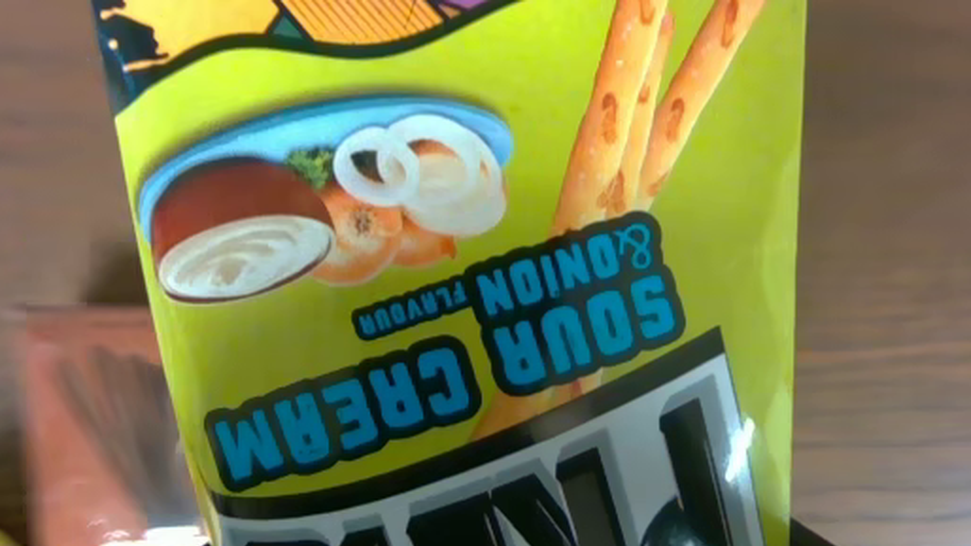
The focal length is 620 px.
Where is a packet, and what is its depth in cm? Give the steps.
Pixel: (461, 187)
Edge pixels: (159, 340), (790, 340)
Size in pixels = 790 − 159 = 631 px
True size ≈ 7.4 cm
Distance from the camera = focal length × true size ÷ size in pixels = 620 × 7.4 ÷ 631 = 7.3 cm
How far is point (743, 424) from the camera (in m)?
0.073
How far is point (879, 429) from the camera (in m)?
0.191
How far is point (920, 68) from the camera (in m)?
0.178
